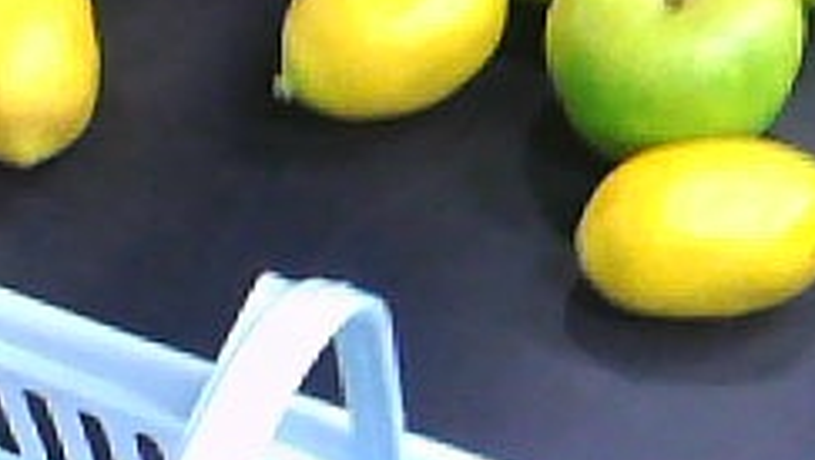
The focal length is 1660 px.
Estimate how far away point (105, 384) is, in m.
0.40
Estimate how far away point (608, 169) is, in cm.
57.6
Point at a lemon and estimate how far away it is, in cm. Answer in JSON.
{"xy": [400, 11], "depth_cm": 56.4}
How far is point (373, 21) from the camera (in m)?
0.56
